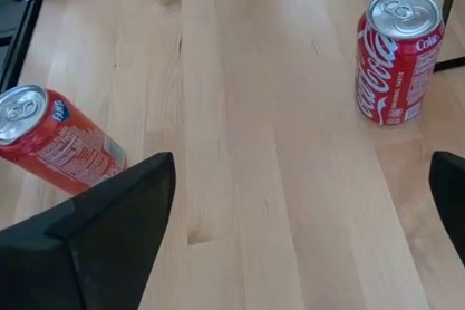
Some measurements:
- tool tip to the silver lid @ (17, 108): 27.7 centimetres
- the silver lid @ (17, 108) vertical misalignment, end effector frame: down: 4.1 centimetres
